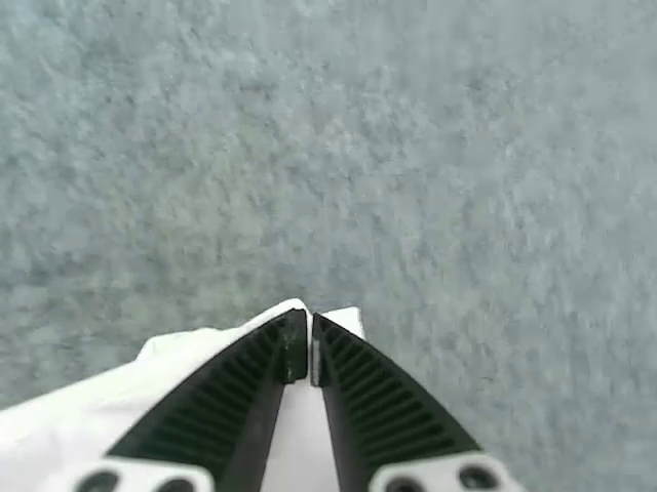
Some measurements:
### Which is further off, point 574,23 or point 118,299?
point 574,23

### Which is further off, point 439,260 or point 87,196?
point 439,260

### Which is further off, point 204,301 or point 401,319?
point 401,319

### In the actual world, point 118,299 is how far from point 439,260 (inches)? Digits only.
4.4

